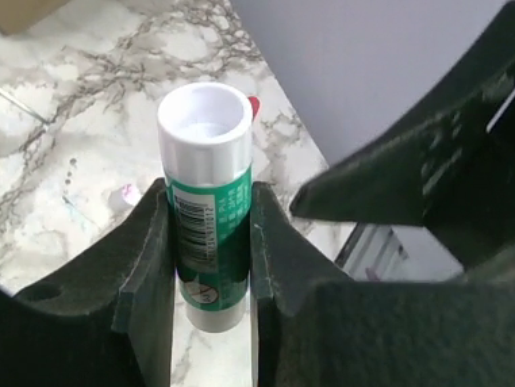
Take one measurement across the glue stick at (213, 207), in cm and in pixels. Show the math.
Actual span ~ 1.7 cm
Edge pixels: (172, 207), (249, 207)
Apparent span = 249 - 172 = 77 px
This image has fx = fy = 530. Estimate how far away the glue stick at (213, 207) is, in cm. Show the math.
Depth = focal length * actual span / apparent span = 530 * 1.7 / 77 = 11.7 cm
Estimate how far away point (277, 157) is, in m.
0.68
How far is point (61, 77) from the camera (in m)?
0.48
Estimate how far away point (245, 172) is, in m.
0.11
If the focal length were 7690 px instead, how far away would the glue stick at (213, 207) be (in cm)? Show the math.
Depth = focal length * actual span / apparent span = 7690 * 1.7 / 77 = 169.8 cm
